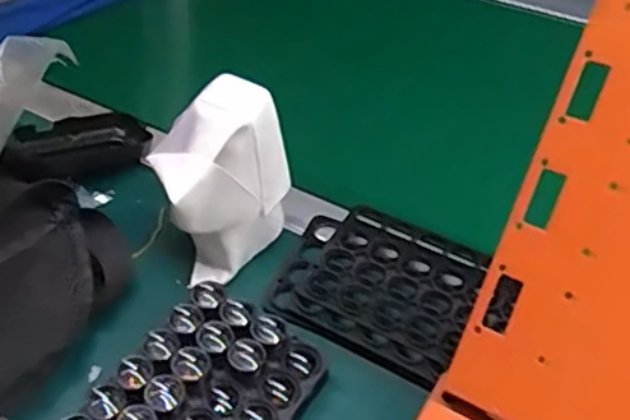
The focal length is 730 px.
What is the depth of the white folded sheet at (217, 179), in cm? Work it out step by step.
Endpoints: (197, 95), (256, 256)
Physical span ≈ 12.0 cm
Span in the image = √((256 − 197)² + (256 − 95)²) = 171 px
Depth = focal length × physical span / span in the image = 730 × 12.0 / 171 = 51.2 cm
